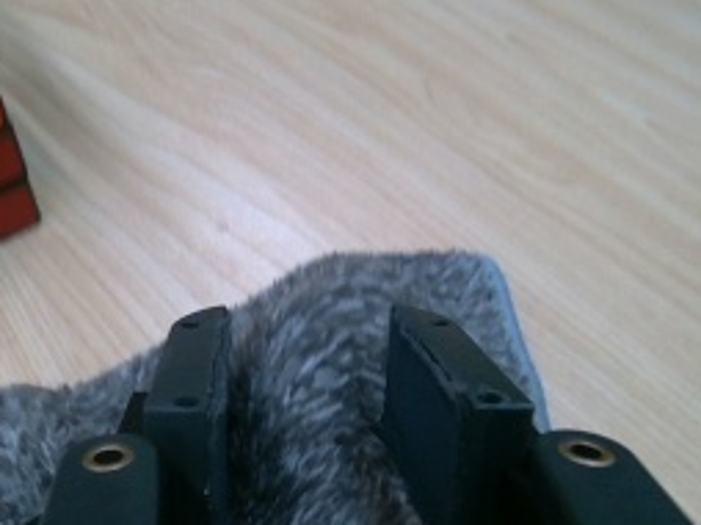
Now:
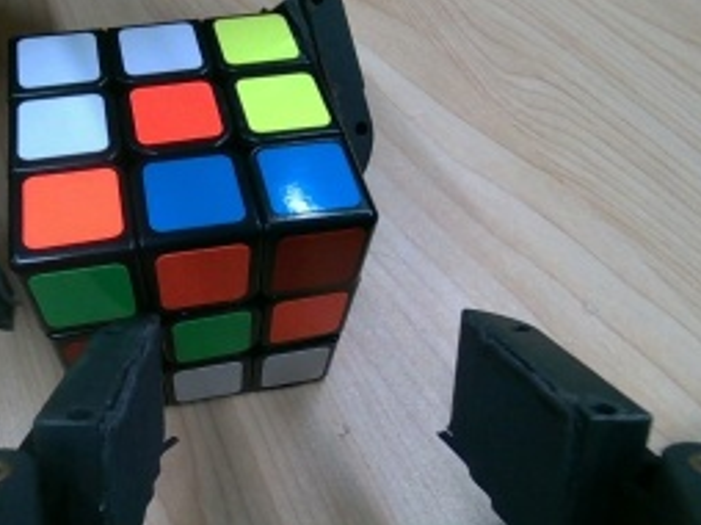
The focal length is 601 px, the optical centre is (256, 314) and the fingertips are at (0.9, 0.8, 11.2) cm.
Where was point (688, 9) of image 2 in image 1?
[341, 3]
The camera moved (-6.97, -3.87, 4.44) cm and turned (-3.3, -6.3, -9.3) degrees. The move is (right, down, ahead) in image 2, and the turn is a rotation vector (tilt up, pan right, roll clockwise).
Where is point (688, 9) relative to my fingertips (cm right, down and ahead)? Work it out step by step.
In image 1: (341, 3)
Lens distortion: small
Without the rotation = (341, 3) rotated by (3.3, 6.3, 9.3) degrees = (469, -27)
Disparity in x = 469 - 688 = -219 px
Pixels from centre = 469 - 256 = 213 px
Depth = (focal length · move right - pixels from centre · move ahead) / disparity = (601 · (-6.97) - 213 · 4.44) / (-219) = (-4188.97 - 945.72) / (-219) = -5134.69 / (-219) = 23.4 cm
Right of the camera ≈ 17.0 cm
Down from the camera ≈ -11.9 cm
Offset = (right, down, depth) - fingertips = (17.0, -11.9, 23.4) - (0.9, 0.8, 11.2) = (16.1, -12.7, 12.2) cm
Is that point where the fingertips would close? no
